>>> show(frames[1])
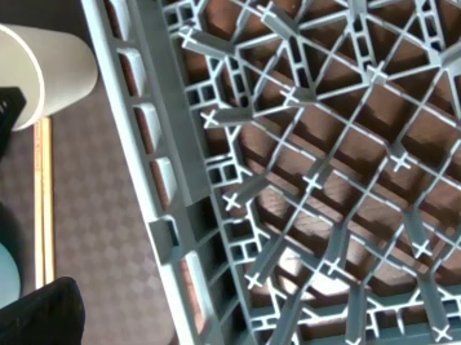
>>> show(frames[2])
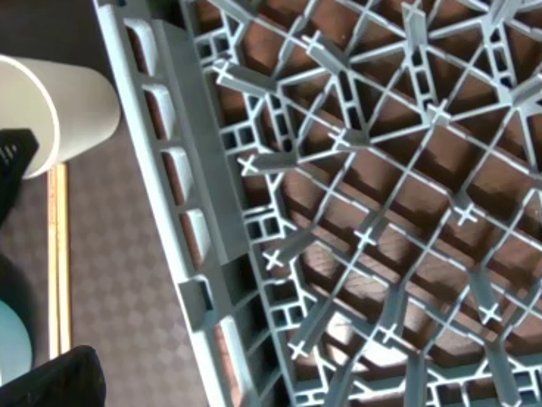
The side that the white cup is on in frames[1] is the left.
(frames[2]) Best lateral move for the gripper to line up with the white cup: left.
